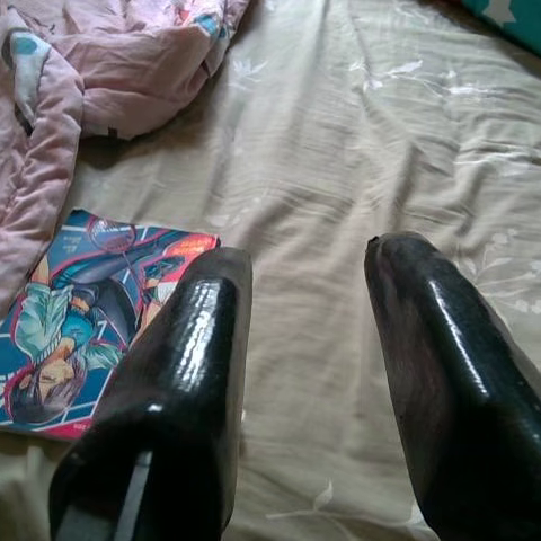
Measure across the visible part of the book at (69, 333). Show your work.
True size ≈ 21.7 cm
Edge pixels: (2, 428), (146, 226)
Size in pixels = √((146 - 2)² + (428 - 226)²) = 248 px
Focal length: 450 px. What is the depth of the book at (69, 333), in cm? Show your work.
Distance from the camera = focal length × true size / size in pixels = 450 × 21.7 / 248 = 39.4 cm
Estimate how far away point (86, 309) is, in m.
0.398
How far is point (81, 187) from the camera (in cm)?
50.2
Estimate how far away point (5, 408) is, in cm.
33.6
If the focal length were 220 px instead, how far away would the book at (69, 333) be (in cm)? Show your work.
Distance from the camera = focal length × true size / size in pixels = 220 × 21.7 / 248 = 19.2 cm
